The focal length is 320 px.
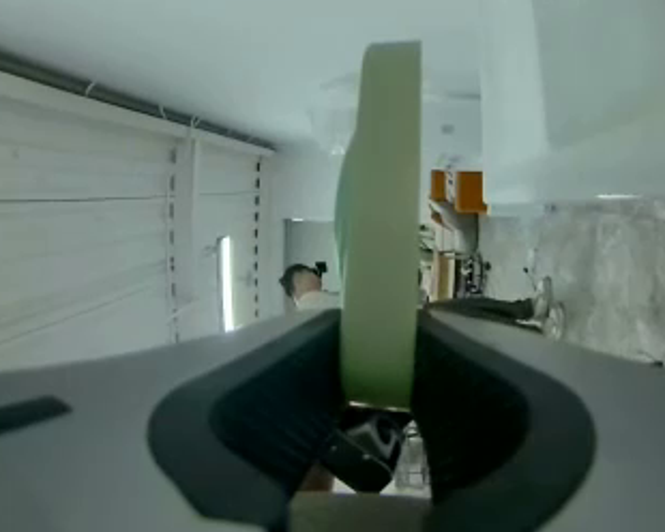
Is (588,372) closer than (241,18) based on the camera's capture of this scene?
Yes

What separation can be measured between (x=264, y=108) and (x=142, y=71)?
3.224 feet

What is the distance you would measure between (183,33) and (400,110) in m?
1.227

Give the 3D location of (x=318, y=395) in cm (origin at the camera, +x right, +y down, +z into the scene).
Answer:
(-0.5, 4.2, 11.0)

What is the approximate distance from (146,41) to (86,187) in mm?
1329

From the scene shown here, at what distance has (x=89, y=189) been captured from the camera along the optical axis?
190.3cm

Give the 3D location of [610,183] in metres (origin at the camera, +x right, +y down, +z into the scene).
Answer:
(0.211, -0.048, 0.191)

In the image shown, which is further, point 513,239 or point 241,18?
point 513,239

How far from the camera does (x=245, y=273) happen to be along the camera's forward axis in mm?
4574

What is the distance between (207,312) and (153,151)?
5.897 ft

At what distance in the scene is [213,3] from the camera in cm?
69.3

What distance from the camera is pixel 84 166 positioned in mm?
1822

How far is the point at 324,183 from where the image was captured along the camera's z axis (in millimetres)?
4237

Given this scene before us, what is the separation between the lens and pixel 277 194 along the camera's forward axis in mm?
4477

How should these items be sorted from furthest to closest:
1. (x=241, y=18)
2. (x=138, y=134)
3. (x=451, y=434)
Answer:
1. (x=138, y=134)
2. (x=241, y=18)
3. (x=451, y=434)

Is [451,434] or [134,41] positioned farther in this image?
[134,41]

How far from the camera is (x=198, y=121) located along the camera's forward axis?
267.1 cm

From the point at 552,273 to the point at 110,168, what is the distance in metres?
2.967

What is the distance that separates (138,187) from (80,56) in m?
1.331

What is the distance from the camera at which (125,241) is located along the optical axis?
7.695 ft

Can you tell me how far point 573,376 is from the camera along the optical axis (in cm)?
6.9

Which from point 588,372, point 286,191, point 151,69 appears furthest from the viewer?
point 286,191

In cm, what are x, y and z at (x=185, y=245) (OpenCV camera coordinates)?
(-134.2, -13.3, 293.7)
